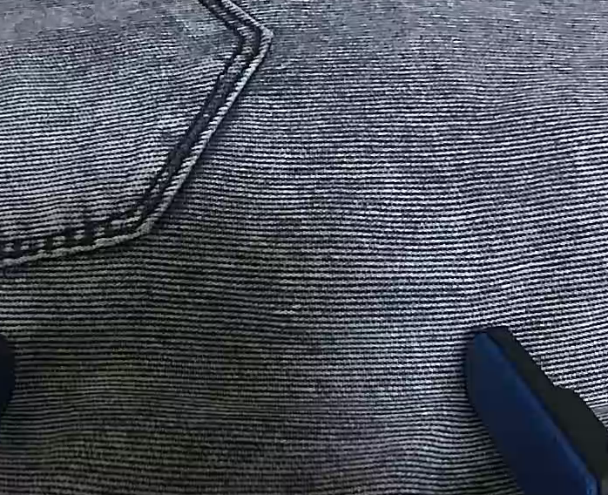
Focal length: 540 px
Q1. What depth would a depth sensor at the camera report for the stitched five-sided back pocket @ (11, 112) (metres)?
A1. approximately 0.113 m

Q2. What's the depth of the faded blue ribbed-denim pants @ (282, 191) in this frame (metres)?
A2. approximately 0.114 m

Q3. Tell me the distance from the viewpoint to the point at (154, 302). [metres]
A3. approximately 0.104 m

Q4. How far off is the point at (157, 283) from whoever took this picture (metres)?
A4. approximately 0.105 m

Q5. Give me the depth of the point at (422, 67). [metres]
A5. approximately 0.125 m

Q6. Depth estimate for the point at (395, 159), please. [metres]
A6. approximately 0.117 m

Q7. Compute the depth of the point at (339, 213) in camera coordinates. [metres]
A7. approximately 0.112 m

